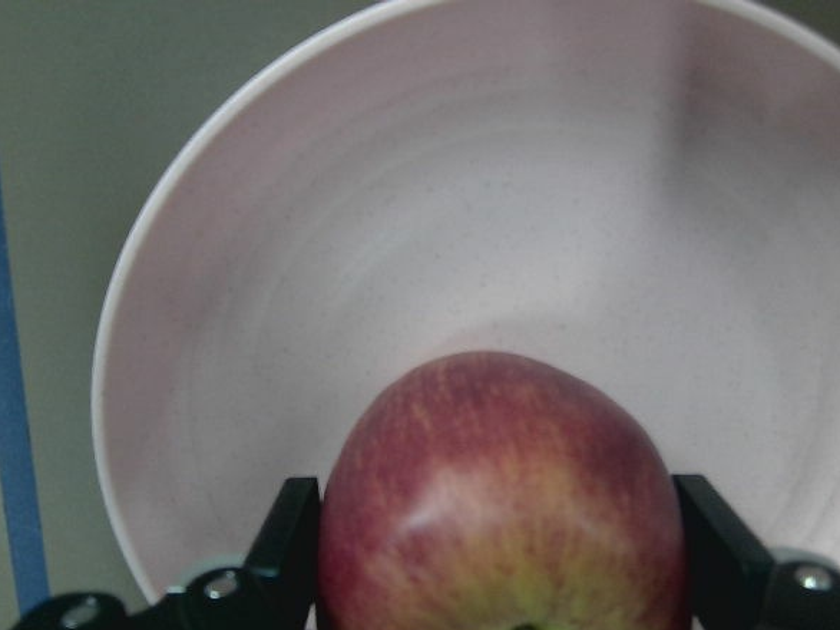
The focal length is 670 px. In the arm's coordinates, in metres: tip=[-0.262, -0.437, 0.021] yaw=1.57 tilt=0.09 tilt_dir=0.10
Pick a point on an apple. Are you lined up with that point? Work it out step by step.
Apple: at (505, 502)
Spot straight below the gripper: (493, 505)
Gap right in the picture ≈ -0.001 m
Gap up in the picture ≈ 0.029 m
Picture right, in the arm's axes = (cos(yaw), sin(yaw)) = (cos(1.57), sin(1.57)) = (0.001, 1.000)
Picture up, in the arm's axes = (-sin(yaw), cos(yaw)) = (-1.000, 0.001)
Move = gap right · picture right + gap up · picture up = -0.001 · (0.001, 1.000) + 0.029 · (-1.000, 0.001) = (-0.029, -0.001) m
New position = tip + move = (-0.262, -0.437) + (-0.029, -0.001) = (-0.291, -0.438) m
Distance to move = √((-0.029)² + (-0.001)²) = 0.029 m
Lined up (within 0.02 m)? 0.029 ≥ 0.02, so no
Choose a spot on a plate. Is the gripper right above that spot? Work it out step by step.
Plate: at (406, 215)
Spot straight below the gripper: (493, 505)
Gap right in the picture ≈ -0.019 m
Gap up in the picture ≈ 0.067 m
Picture right, in the arm's axes = (cos(yaw), sin(yaw)) = (cos(1.57), sin(1.57)) = (0.001, 1.000)
Picture up, in the arm's axes = (-sin(yaw), cos(yaw)) = (-1.000, 0.001)
Move = gap right · picture right + gap up · picture up = -0.019 · (0.001, 1.000) + 0.067 · (-1.000, 0.001) = (-0.067, -0.019) m
New position = tip + move = (-0.262, -0.437) + (-0.067, -0.019) = (-0.329, -0.456) m
Distance to move = √((-0.067)² + (-0.019)²) = 0.070 m
Lined up (within 0.02 m)? 0.070 ≥ 0.02, so no
